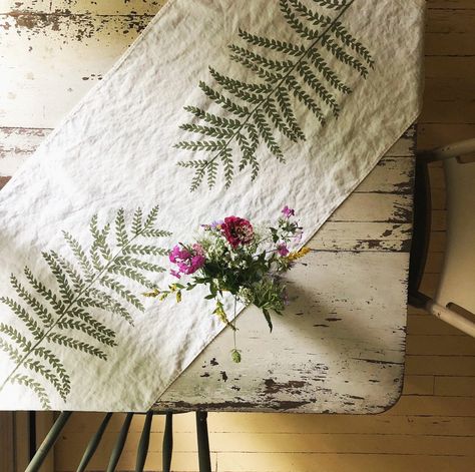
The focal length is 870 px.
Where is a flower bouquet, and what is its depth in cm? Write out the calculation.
Location: (238, 265)
Edges: (147, 293), (308, 249)
Apparent span = sqrt((308 - 147)^2 + (293 - 249)^2) = 167 px
Physical span ≈ 25.4 cm
Distance from the camera = focal length * physical span / apparent span = 870 * 25.4 / 167 = 132.3 cm
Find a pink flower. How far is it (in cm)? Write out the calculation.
Location: (186, 260)
Edges: (170, 272), (203, 254)
Apparent span = sqrt((203 - 170)^2 + (272 - 254)^2) = 38 px
Physical span ≈ 5.6 cm
Distance from the camera = focal length * physical span / apparent span = 870 * 5.6 / 38 = 128.2 cm
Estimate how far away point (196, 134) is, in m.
1.403
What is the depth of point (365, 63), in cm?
139.3
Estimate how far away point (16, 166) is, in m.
1.431
